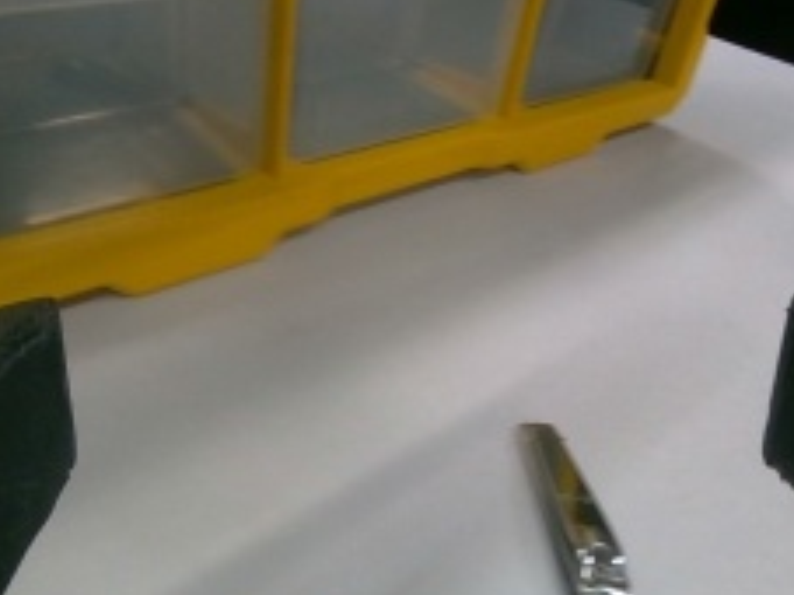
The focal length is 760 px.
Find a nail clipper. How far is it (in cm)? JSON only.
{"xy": [578, 512], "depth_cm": 17.9}
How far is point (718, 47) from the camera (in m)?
0.56
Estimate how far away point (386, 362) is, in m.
0.23
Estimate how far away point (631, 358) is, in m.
0.24
